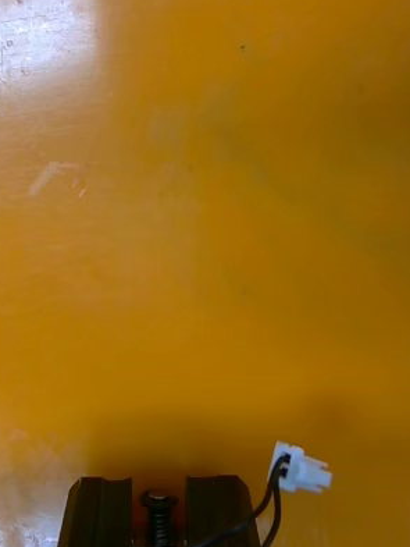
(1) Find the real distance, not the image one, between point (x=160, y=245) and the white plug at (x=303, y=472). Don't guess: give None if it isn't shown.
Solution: 5.0 cm
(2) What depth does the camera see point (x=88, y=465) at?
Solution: 10.4 cm
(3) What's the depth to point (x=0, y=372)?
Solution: 9.9 cm
